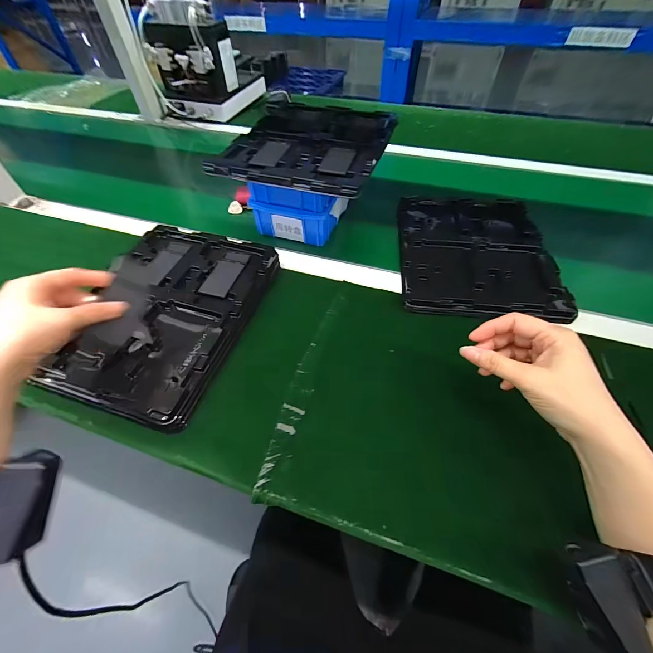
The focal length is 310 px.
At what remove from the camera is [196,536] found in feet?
2.664

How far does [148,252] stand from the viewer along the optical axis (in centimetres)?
46.0

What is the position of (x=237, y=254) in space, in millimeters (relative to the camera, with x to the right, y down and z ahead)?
(-133, -108, 465)

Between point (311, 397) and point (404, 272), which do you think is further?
point (404, 272)

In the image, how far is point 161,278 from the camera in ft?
1.401

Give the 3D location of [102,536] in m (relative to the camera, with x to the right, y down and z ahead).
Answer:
(-0.527, 0.494, 0.735)

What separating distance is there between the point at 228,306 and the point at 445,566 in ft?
1.139

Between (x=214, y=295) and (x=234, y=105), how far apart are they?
0.773m

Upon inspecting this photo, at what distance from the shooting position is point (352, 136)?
0.480 metres

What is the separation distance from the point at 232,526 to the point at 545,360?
88.0 centimetres

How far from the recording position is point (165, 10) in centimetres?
75.5

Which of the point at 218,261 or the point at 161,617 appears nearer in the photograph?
the point at 218,261

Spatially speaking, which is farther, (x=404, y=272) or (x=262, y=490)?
(x=404, y=272)

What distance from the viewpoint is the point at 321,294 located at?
0.444m

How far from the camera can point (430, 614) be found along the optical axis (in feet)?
1.488

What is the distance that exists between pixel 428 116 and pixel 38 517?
1.093m

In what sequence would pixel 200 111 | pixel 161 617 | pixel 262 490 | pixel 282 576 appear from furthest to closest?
pixel 200 111 → pixel 161 617 → pixel 282 576 → pixel 262 490

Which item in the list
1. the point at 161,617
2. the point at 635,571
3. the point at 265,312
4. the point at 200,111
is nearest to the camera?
the point at 635,571

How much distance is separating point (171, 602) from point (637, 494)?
86.0cm

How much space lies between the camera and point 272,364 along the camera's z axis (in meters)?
0.375

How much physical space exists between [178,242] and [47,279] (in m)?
0.218

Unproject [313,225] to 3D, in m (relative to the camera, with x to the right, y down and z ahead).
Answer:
(-0.021, -0.161, 0.496)

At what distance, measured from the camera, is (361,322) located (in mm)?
418
